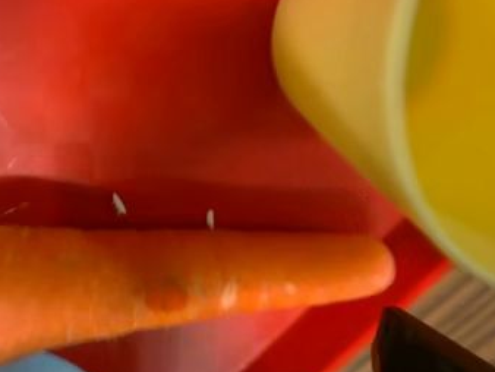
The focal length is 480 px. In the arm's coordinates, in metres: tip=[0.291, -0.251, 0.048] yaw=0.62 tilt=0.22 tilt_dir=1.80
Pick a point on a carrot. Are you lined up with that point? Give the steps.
Carrot: pixel (63, 286)
Spot straight below the gripper: (169, 248)
Error right in the picture ≈ -0.027 m
Error up in the picture ≈ -0.005 m
Picture right, in the arm's axes = (cos(yaw), sin(yaw)) = (cos(0.62), sin(0.62)) = (0.814, 0.581)
Picture up, in the arm's axes = (-sin(yaw), cos(yaw)) = (-0.581, 0.814)
Move = error right × picture right + error up × picture up = -0.027 × (0.814, 0.581) + (-0.005) × (-0.581, 0.814) = (-0.019, -0.020) m
Goal = tip + move = (0.291, -0.251) + (-0.019, -0.020) = (0.272, -0.271) m
Distance to move = √((-0.019)² + (-0.020)²) = 0.028 m
Lined up (within 0.02 m)? 0.028 ≥ 0.02, so no
